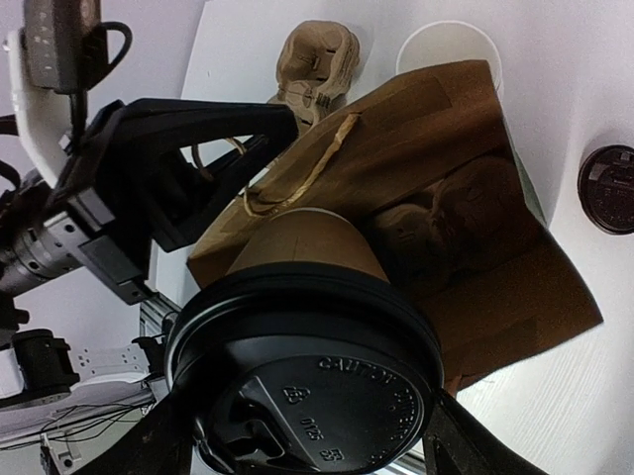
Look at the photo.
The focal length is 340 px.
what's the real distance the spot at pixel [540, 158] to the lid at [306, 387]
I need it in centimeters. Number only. 36.4
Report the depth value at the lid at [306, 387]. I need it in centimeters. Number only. 8.0
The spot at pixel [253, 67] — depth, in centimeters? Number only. 55.4
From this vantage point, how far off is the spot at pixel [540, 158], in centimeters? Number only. 30.9
